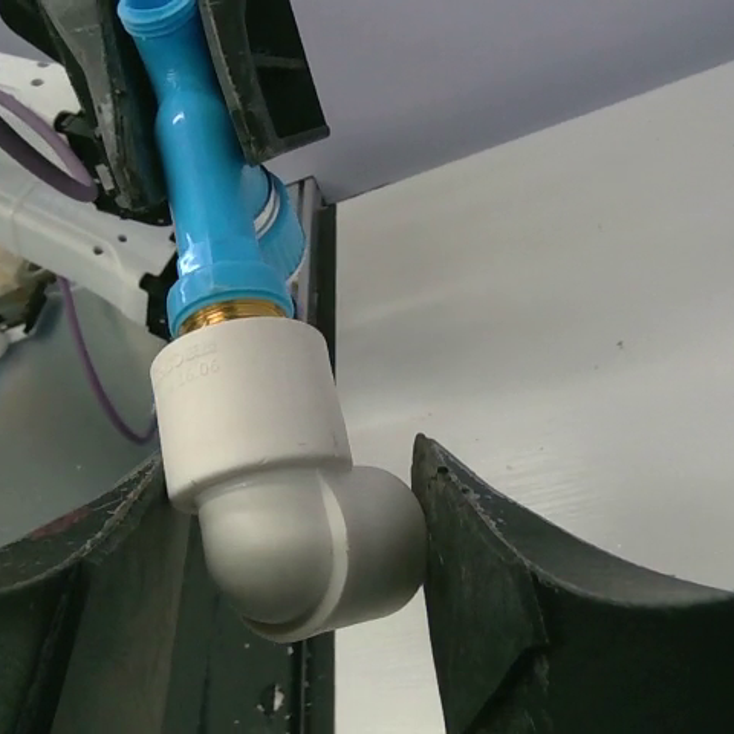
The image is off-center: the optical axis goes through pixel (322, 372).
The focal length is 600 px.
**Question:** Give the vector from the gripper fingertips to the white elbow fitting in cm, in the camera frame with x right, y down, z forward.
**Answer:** 0.2, 0.9, -4.3

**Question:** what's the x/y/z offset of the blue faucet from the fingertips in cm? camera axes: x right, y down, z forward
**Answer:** -2.0, -6.1, -1.2

